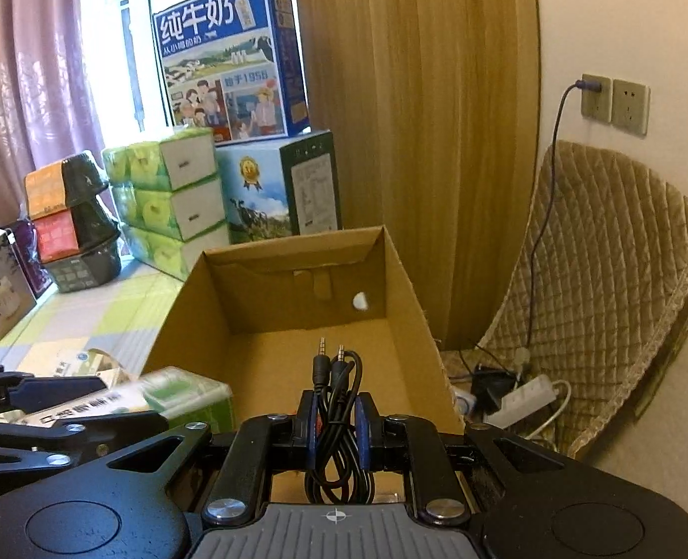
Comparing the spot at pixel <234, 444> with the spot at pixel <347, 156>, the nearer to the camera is the spot at pixel <234, 444>.
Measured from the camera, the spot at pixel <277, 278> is 43 cm away.
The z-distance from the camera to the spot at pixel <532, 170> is 76 cm.
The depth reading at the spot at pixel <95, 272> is 61 cm.
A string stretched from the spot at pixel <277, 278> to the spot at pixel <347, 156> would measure 36 cm.
